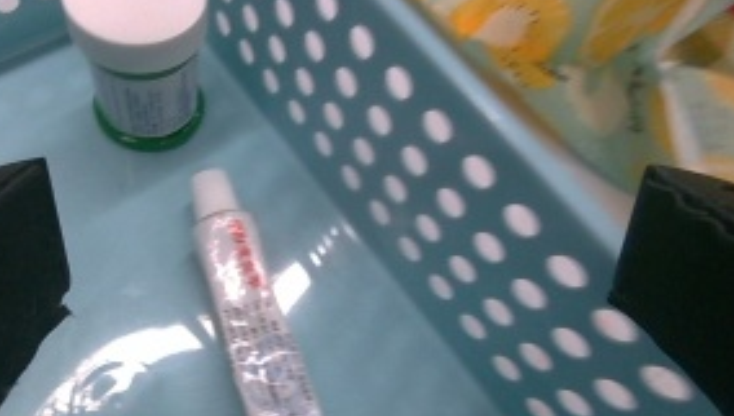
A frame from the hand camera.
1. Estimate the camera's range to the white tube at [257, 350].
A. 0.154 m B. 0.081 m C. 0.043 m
A
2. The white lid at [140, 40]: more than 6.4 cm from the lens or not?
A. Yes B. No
A
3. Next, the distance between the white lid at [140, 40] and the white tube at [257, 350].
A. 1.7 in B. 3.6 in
B
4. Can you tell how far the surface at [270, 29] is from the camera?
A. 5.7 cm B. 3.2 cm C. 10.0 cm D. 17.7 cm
D
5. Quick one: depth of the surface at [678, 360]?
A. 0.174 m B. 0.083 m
B
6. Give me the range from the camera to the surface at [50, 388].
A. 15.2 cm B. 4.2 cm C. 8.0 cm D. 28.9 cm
A
